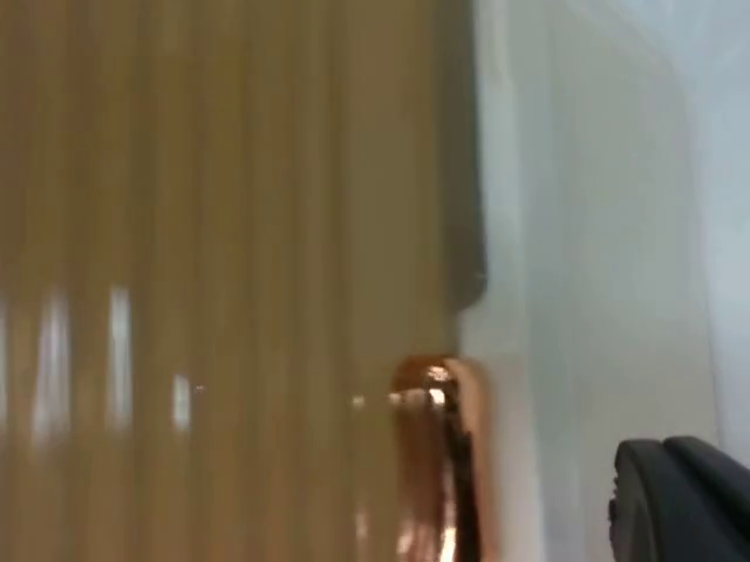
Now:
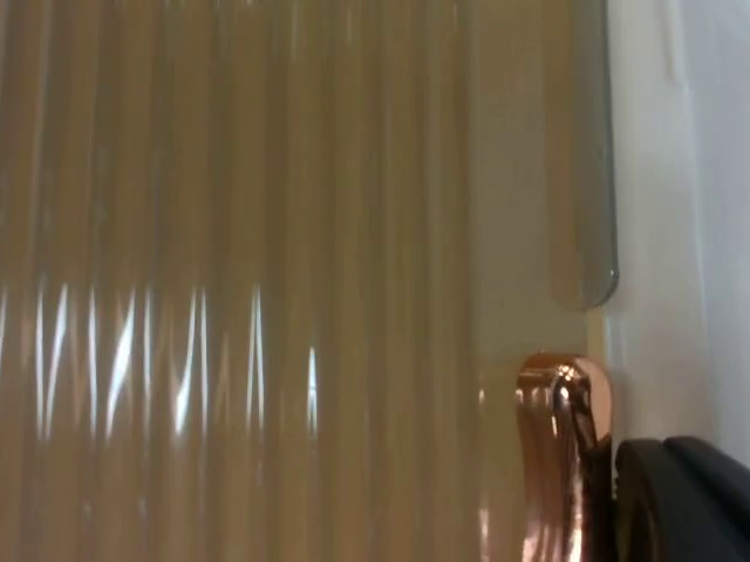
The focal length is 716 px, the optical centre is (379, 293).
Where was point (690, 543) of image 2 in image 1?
on the gripper
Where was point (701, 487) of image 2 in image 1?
on the gripper
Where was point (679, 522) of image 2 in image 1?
on the gripper
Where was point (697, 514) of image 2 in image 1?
on the gripper
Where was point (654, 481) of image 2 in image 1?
on the gripper
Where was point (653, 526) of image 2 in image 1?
on the gripper
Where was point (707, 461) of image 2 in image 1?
on the gripper
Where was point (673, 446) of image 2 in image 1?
on the gripper
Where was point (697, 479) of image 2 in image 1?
on the gripper
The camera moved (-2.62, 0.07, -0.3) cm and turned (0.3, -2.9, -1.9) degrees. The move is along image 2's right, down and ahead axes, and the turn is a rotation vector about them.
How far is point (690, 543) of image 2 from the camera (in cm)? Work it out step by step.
Same point in image 1: it moves with the camera, so can't triangulate
Estimated depth ≈ 8.7 cm
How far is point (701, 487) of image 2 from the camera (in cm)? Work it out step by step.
Same point in image 1: it moves with the camera, so can't triangulate
Estimated depth ≈ 10.0 cm
